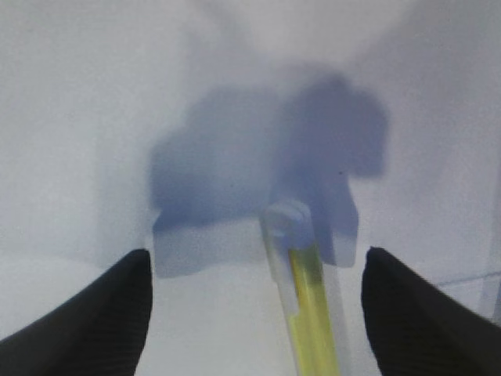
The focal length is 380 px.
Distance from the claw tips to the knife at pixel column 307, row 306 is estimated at 1.9 cm.
